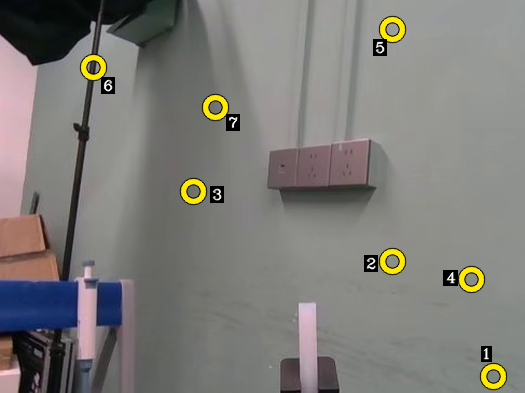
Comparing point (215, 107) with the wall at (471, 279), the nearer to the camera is the wall at (471, 279).
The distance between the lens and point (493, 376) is 60.8 cm.
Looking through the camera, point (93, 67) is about 116.1 cm away.
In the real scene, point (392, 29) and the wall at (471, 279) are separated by 49.2 cm, point to point.
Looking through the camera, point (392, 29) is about 82.3 cm away.
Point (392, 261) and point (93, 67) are 91.9 cm apart.
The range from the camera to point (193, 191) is 122.9 cm.
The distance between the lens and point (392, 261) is 75.5 cm.
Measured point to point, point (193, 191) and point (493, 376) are 87.5 cm apart.
